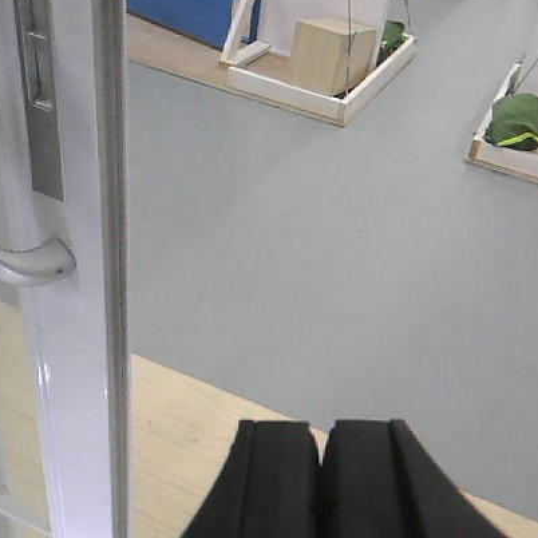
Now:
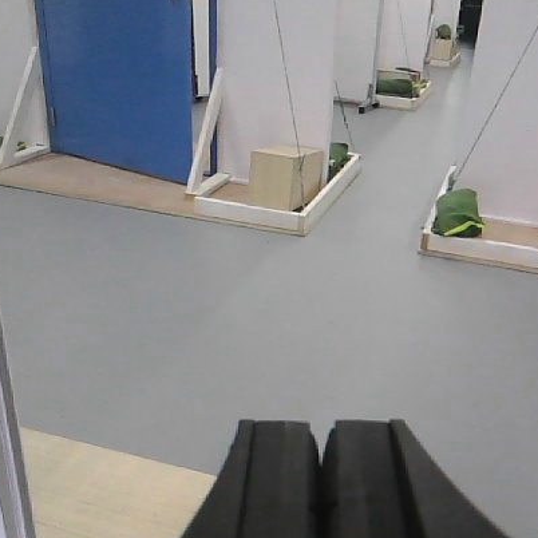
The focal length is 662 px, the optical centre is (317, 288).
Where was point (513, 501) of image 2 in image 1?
[530, 457]
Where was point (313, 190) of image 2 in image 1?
[360, 75]
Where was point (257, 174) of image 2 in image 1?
[300, 49]
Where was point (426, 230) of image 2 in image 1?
[477, 137]
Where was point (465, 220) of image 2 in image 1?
[522, 130]
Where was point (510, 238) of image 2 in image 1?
out of view
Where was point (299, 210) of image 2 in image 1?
[341, 97]
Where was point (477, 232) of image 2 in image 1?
[534, 146]
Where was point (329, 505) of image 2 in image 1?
on the gripper
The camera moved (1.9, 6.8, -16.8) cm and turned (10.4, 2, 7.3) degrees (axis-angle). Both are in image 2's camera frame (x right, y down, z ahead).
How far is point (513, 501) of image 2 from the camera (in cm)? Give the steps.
Match in image 1: (530, 457)
Lens distortion: small
Without the rotation = (530, 457) rotated by (-10.4, -2, -7.3) degrees = (546, 560)
Parallax in y = 560 − 501 = 59 px
Pixels from centre = 560 − 288 = 272 px
Depth = (focal length × move down − pixels from centre × move ahead) / parallax = (662 × 6.8 − 272 × (-16.8)) / 59 = (4501.6 − (-4569.6)) / 59 = 9071.2 / 59 = 153.7 cm
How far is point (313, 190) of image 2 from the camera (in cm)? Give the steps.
Match in image 1: (360, 75)
Lens distortion: small
Without the rotation = (360, 75) rotated by (-10.4, -2, -7.3) degrees = (317, 199)
Parallax in y = 199 − 190 = 9 px, too small to triangulate
Depth by eye ≈ 324.1 cm
